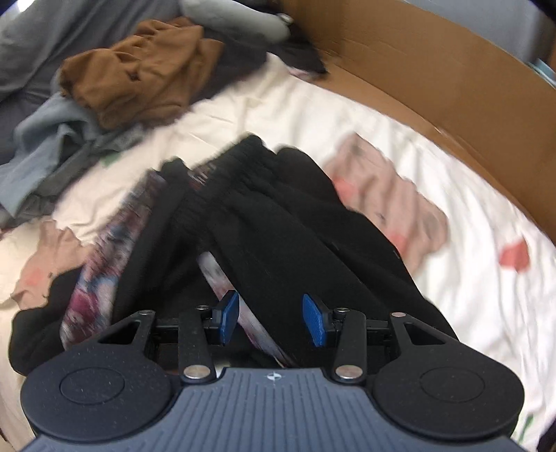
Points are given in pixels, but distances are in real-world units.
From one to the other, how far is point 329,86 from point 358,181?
1.012 feet

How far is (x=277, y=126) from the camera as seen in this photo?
1.205 ft

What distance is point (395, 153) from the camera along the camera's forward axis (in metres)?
0.33

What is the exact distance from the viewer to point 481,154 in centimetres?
34.1

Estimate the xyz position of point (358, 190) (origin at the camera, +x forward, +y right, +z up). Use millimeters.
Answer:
(298, 99, 55)

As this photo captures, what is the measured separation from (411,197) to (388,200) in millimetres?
36

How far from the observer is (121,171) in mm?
335

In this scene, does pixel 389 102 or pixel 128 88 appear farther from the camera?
pixel 389 102

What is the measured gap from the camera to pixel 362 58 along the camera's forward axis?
1.508 ft

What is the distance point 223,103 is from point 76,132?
0.27 m

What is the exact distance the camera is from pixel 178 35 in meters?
0.34

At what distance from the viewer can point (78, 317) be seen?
15.3 centimetres

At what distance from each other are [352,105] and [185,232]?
0.37 meters

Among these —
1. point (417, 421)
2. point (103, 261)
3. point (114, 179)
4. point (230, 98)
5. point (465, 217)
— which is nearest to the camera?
point (417, 421)

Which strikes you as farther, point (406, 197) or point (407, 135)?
point (407, 135)

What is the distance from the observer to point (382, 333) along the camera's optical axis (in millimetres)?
80

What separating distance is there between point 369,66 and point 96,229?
1.995 feet

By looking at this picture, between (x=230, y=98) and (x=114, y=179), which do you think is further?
(x=230, y=98)

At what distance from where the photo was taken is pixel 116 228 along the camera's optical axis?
0.668 ft

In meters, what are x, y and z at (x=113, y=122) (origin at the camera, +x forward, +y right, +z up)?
(0.332, -0.266, 0.186)

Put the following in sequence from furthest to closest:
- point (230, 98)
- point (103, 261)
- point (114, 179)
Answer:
point (230, 98), point (114, 179), point (103, 261)

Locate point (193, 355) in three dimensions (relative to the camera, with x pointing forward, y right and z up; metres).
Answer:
(0.062, -0.022, -0.032)

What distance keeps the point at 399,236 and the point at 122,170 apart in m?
0.39
